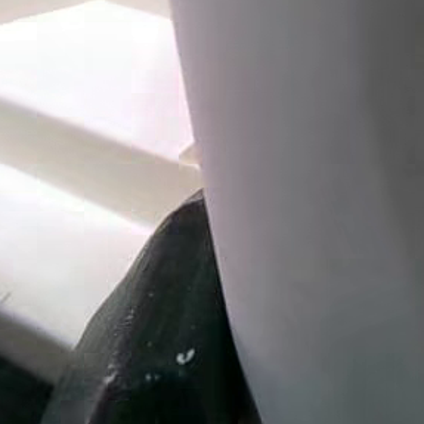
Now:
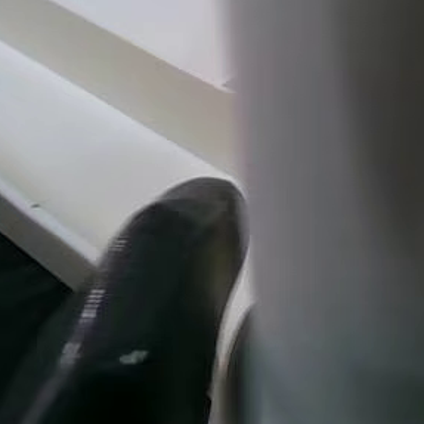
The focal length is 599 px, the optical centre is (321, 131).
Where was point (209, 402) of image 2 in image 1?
on the gripper
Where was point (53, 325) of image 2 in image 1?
on the gripper
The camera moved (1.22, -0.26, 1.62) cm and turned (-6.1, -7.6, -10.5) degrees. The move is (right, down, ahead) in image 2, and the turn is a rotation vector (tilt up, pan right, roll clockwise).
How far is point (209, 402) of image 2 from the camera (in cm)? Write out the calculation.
In image 1: it moves with the camera, so can't triangulate
Depth ≈ 6.3 cm
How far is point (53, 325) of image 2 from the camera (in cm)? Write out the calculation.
In image 1: it moves with the camera, so can't triangulate
Depth ≈ 6.2 cm
